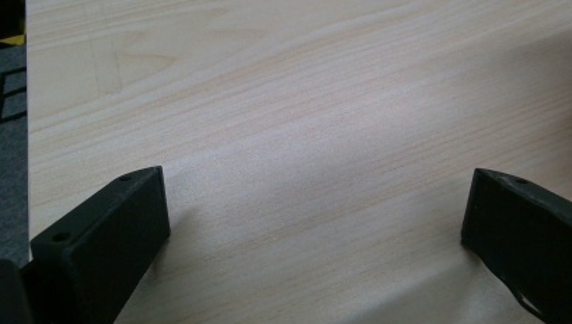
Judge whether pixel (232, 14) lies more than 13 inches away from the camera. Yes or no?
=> no
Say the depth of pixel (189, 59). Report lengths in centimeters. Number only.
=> 13.3
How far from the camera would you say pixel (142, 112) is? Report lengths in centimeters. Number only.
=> 12.1
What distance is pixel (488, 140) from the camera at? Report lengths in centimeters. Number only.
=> 11.3
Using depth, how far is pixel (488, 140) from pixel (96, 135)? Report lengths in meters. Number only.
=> 0.149
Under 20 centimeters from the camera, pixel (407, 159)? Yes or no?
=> yes
